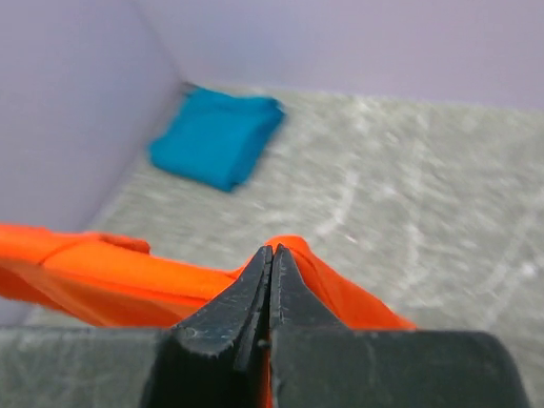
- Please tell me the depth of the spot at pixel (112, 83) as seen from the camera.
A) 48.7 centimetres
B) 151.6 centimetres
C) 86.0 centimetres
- C)
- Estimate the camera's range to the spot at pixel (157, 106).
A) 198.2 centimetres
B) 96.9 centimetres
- B)
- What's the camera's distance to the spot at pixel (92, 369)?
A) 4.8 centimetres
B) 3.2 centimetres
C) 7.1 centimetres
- B)
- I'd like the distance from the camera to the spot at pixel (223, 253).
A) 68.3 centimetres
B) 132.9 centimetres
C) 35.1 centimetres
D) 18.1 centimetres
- A)
